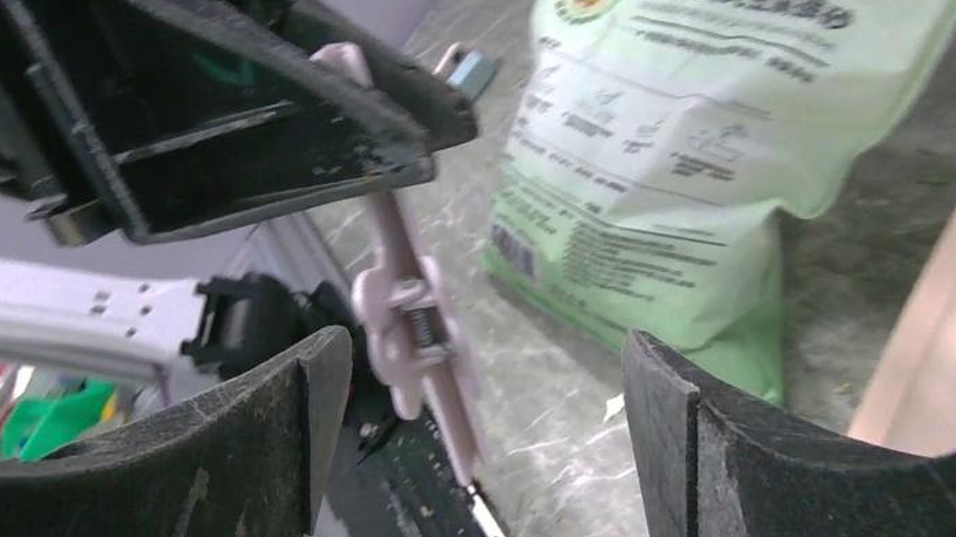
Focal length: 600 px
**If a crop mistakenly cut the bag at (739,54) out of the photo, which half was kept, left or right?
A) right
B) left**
B)

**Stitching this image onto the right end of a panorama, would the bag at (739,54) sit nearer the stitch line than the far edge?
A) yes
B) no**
B)

